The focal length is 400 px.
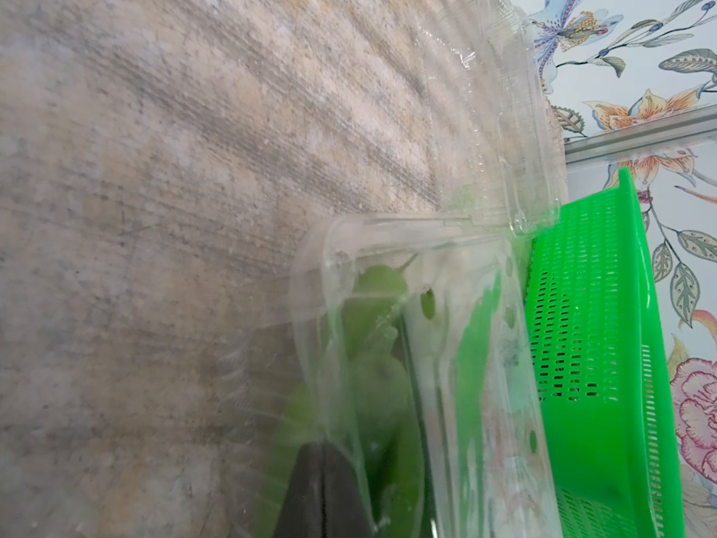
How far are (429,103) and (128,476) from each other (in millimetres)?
282

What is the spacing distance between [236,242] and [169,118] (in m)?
0.048

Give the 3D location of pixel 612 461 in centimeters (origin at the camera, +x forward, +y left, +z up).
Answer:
(28.3, -16.4, -11.6)

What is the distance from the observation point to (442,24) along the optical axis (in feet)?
1.111

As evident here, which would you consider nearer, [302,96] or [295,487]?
[295,487]

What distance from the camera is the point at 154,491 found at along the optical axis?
0.122m

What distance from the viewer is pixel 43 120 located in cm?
10.2

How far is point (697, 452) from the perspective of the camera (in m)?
0.622

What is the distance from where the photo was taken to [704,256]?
25.95 inches

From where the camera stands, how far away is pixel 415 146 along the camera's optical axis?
278 mm

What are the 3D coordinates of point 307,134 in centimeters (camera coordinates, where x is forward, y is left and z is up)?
(19.0, 2.5, 6.1)

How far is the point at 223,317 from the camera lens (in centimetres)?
14.5

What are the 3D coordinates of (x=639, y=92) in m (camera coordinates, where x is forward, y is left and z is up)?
(0.640, -0.430, 0.256)

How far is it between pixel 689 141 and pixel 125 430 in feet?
2.873

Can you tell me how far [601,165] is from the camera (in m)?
0.764

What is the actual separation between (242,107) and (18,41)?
0.248 feet

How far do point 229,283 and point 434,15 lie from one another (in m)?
0.293

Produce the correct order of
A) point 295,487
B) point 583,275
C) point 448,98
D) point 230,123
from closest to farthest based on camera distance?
point 295,487 → point 230,123 → point 448,98 → point 583,275

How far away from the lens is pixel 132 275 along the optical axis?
120 millimetres

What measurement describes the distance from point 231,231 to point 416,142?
6.72 inches

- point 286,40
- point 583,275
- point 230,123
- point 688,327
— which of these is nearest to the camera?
point 230,123

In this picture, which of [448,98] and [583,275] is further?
[583,275]
